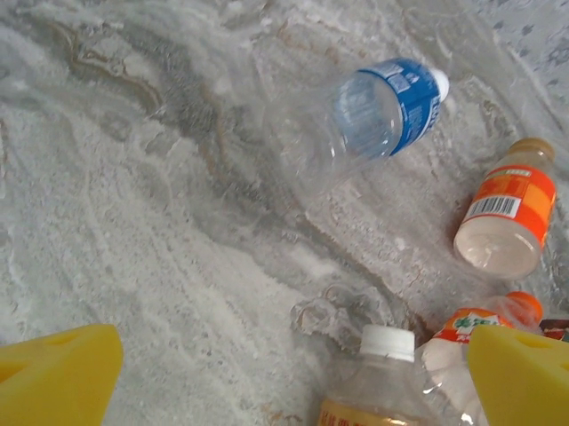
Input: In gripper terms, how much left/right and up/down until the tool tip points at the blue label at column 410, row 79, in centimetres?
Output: 7.7 centimetres to the right / 5.3 centimetres up
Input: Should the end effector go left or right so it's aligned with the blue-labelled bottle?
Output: right
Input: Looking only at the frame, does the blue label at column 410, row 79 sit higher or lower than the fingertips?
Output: higher
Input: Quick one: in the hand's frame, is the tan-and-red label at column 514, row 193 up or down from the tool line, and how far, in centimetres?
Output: 3.0 centimetres down
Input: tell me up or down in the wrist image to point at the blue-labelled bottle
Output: up
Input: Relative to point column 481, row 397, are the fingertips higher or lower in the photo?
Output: higher
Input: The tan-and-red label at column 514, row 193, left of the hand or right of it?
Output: right
